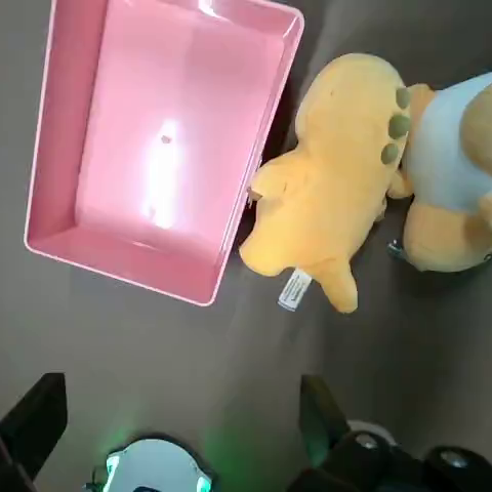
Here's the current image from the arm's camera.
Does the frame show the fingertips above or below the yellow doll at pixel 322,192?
below
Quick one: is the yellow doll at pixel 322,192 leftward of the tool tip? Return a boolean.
false
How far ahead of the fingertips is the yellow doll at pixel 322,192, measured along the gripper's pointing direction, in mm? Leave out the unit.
253
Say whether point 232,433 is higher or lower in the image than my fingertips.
lower
